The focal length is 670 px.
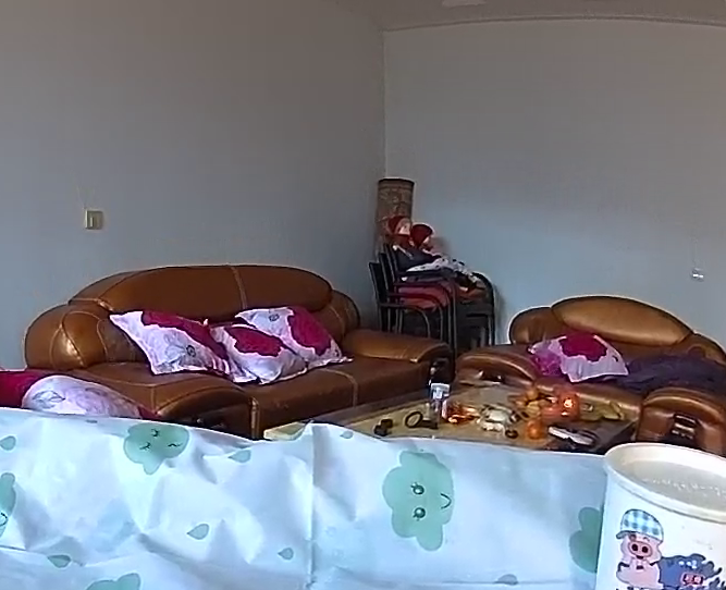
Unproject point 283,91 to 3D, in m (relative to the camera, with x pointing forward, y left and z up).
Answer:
(4.059, 0.436, 1.289)

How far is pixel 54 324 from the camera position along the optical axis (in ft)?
8.397

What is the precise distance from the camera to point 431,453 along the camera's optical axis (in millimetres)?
416

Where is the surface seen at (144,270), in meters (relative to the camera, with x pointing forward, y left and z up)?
(3.031, 1.007, 0.139)

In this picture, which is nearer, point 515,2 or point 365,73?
point 515,2

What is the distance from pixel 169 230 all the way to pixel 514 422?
2069 mm

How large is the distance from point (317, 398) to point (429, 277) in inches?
69.90

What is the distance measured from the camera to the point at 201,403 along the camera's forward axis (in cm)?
226.4

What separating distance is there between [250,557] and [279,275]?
3.341 metres

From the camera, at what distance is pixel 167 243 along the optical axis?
3.303 m

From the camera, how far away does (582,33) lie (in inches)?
166.77

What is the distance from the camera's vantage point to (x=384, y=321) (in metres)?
4.416

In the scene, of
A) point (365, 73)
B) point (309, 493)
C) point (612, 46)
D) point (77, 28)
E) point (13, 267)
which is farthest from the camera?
point (365, 73)

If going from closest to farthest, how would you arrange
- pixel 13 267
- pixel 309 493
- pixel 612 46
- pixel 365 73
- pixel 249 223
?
1. pixel 309 493
2. pixel 13 267
3. pixel 249 223
4. pixel 612 46
5. pixel 365 73

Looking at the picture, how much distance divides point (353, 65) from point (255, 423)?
3134 millimetres

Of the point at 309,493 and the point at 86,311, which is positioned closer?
the point at 309,493

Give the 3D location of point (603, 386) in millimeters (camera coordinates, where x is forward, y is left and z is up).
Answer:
(3047, -1156, -372)

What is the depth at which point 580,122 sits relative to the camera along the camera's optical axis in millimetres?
4265

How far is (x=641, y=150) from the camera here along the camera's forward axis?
159.62 inches

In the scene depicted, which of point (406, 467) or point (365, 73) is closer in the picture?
point (406, 467)

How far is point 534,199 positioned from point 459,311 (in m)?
0.985

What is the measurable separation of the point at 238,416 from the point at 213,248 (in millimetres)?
1434

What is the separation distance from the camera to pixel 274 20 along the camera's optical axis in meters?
3.991
